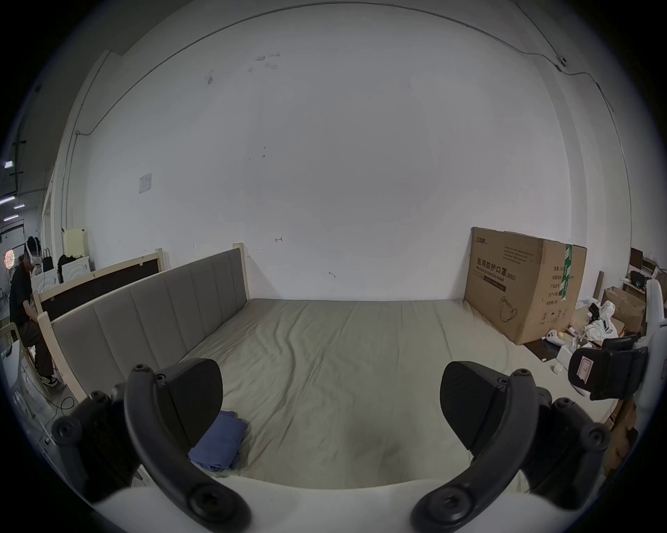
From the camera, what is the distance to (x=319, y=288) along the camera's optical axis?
1.24 metres

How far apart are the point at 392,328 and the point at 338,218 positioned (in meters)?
0.67

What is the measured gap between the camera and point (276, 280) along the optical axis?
1.25 m

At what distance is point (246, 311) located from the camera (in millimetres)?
1078

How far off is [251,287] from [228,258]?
0.31 m

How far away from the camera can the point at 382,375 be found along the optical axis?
0.59 metres

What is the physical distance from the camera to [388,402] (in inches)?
18.71

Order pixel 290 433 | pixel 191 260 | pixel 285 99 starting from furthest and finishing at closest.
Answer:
pixel 191 260 → pixel 285 99 → pixel 290 433

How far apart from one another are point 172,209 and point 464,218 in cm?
212.1

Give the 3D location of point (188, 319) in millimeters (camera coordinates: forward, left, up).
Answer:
(679, 621, -225)

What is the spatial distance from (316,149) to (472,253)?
1177 mm

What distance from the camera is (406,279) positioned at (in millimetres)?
1186

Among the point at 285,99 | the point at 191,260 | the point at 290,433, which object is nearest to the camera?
the point at 290,433

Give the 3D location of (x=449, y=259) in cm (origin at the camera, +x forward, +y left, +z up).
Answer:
(113.5, -74.1, 5.4)

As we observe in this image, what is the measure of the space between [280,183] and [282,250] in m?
0.42

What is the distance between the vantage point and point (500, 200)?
1000 mm

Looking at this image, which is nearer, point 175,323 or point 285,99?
point 175,323

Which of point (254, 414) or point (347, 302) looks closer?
point (254, 414)

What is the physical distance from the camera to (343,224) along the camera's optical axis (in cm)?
113.6

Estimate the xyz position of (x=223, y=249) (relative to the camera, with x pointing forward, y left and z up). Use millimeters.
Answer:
(1223, 757, 124)

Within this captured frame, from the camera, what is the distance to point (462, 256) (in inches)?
44.21

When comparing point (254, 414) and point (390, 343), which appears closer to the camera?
point (254, 414)

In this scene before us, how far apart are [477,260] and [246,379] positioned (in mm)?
1354
